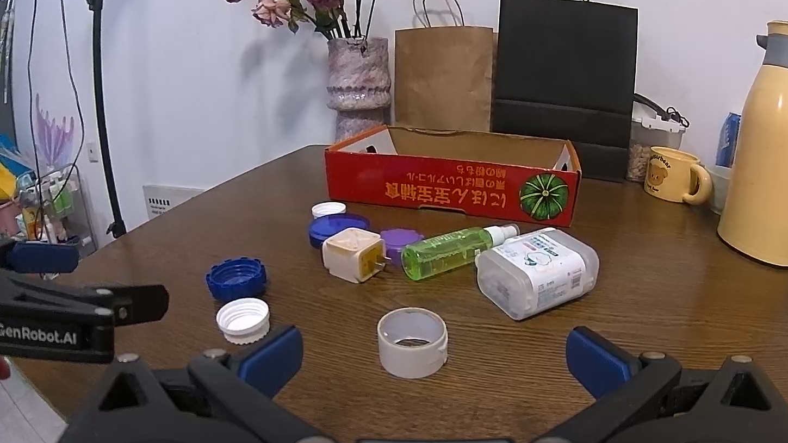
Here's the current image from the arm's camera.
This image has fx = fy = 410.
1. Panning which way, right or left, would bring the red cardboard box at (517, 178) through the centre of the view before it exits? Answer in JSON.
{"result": "right"}
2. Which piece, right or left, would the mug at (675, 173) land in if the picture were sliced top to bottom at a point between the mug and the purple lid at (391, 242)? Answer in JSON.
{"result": "right"}
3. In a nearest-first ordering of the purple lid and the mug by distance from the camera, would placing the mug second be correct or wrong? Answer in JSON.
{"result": "correct"}
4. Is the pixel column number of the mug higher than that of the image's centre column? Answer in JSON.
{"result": "yes"}
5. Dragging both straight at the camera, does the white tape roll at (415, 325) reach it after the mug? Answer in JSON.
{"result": "no"}
